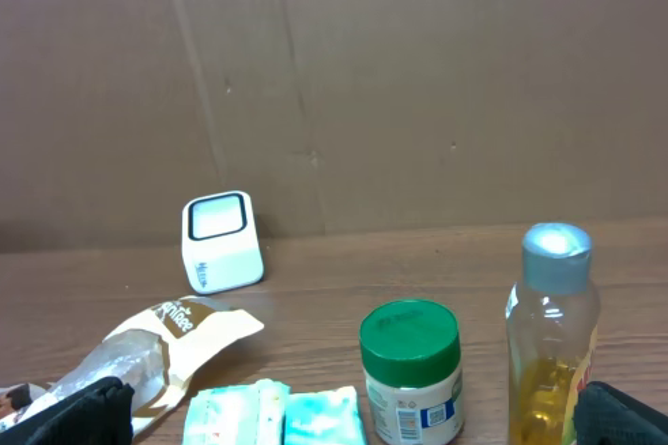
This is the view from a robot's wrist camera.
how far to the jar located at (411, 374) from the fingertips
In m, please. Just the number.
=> 0.173
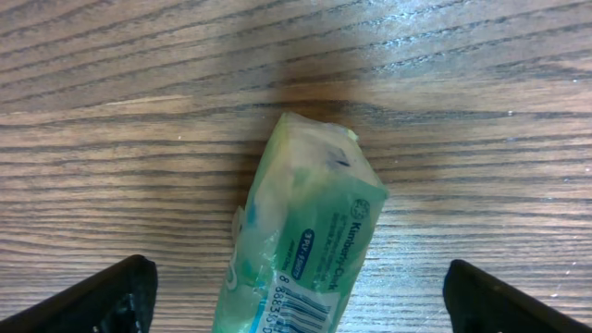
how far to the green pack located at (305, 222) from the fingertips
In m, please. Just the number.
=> 0.042
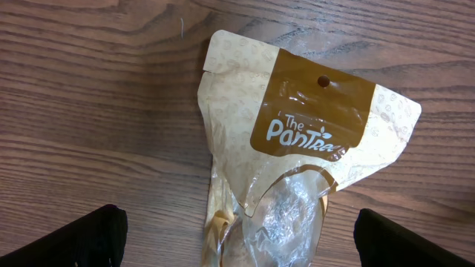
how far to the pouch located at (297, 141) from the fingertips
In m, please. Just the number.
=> 0.072
